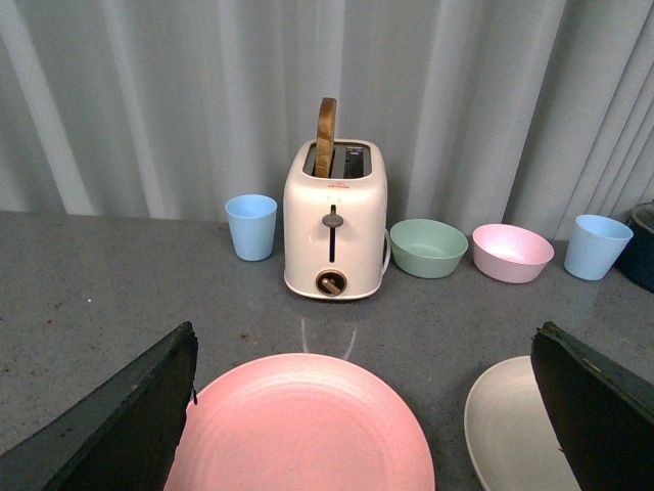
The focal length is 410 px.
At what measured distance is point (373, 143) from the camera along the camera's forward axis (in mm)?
689

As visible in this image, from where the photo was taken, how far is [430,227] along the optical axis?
68.5 centimetres

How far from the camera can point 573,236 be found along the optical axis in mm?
626

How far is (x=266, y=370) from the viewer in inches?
16.87

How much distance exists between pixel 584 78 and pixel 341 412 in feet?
1.839

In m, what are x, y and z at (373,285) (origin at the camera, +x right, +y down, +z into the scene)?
(0.062, 0.046, 0.542)

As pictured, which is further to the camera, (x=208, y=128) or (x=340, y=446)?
(x=208, y=128)

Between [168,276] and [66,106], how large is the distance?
326 mm

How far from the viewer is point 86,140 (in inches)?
27.02

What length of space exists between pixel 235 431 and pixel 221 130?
462 mm

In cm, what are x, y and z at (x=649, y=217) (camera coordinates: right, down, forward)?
(50.6, -5.3, 63.3)

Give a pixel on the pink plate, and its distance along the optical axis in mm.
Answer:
(301, 423), 395 mm

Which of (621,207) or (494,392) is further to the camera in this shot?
(621,207)

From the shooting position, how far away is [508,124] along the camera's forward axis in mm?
605

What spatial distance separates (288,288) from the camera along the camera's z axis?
0.582m

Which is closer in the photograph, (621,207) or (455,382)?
(455,382)

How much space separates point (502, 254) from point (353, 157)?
0.300 m

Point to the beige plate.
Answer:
(511, 423)

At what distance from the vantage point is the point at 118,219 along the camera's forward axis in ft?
2.480
